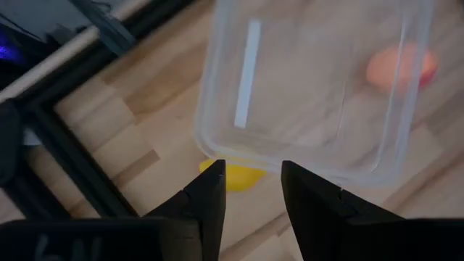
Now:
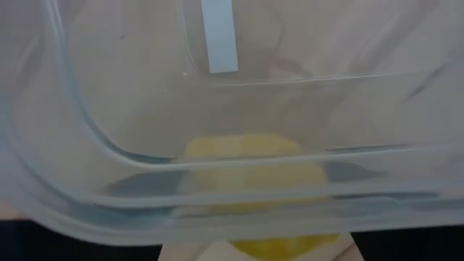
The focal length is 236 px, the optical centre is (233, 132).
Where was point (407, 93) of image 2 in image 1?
[325, 141]
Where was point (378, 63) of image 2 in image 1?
[315, 126]
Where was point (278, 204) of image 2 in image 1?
[263, 177]
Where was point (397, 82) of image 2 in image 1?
[322, 135]
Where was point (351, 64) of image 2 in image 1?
[304, 124]
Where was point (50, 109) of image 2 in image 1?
[179, 112]
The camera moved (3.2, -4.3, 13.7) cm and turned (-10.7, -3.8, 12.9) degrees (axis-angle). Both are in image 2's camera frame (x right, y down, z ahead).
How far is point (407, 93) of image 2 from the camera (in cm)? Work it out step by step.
Same point in image 1: (325, 141)
Lens distortion: small
Without the rotation = (325, 141) rotated by (10.7, 3.8, -12.9) degrees = (340, 73)
Parallax in x = 340 - 407 = -67 px
Pixels from centre = 340 - 233 = 107 px
Depth = (focal length * move right - pixels from centre * move ahead) / parallax = (236 * 3.2 - 107 * 13.7) / (-67) = (755.2 - 1465.9) / (-67) = -710.7 / (-67) = 10.6 cm
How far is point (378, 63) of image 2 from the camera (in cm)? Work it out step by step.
Same point in image 1: (315, 126)
Lens distortion: small
Without the rotation = (315, 126) rotated by (10.7, 3.8, -12.9) degrees = (327, 59)
Parallax in x = 327 - 378 = -51 px
Pixels from centre = 327 - 233 = 94 px
Depth = (focal length * move right - pixels from centre * move ahead) / parallax = (236 * 3.2 - 94 * 13.7) / (-51) = (755.2 - 1287.8) / (-51) = -532.6 / (-51) = 10.4 cm
